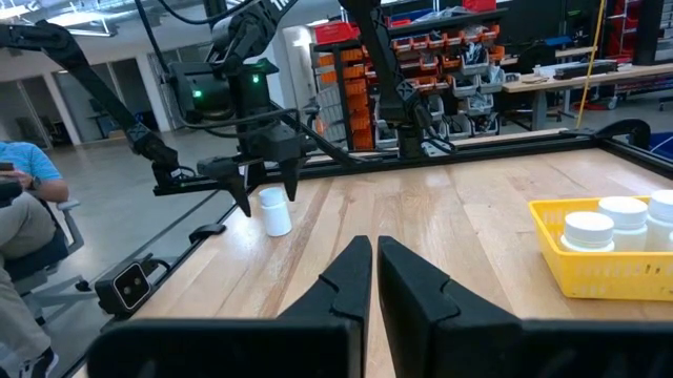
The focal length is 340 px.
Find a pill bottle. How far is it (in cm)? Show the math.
Location: (274, 204)
Endpoints: (270, 188), (279, 235)
Size in pixels = √((279 − 270)² + (235 − 188)²) = 48 px
True size ≈ 7.6 cm
Distance = focal length × true size / size in pixels = 340 × 7.6 / 48 = 53.8 cm
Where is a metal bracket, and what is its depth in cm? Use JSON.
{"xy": [208, 230], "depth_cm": 58.6}
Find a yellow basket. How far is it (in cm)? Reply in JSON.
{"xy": [615, 274], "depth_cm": 29.6}
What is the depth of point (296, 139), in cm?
47.6
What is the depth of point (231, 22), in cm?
43.6
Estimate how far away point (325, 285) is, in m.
0.071
